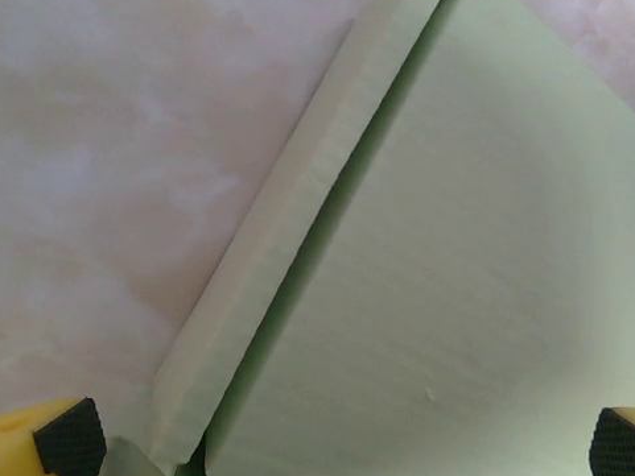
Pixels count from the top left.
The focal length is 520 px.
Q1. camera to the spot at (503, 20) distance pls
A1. approx. 9.6 cm

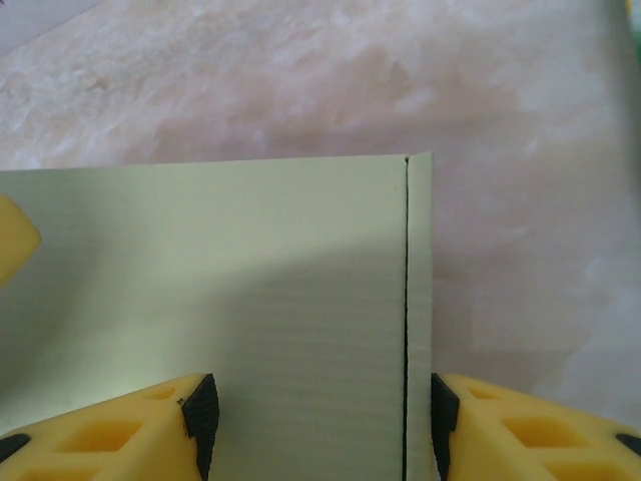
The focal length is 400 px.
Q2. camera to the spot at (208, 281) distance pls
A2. approx. 10.4 cm

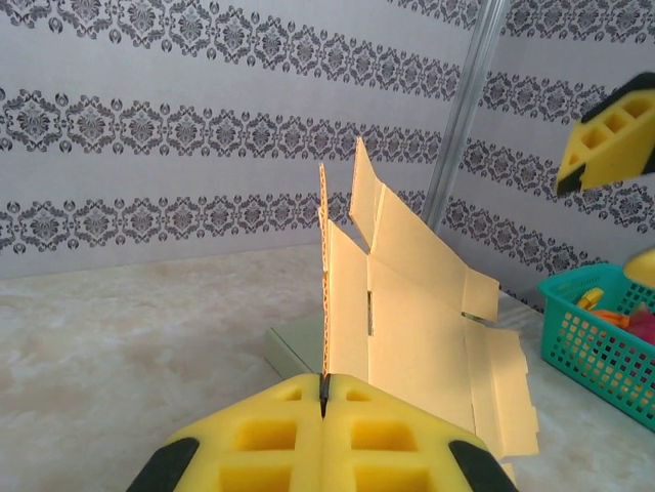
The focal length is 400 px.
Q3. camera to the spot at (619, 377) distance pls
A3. approx. 48.0 cm

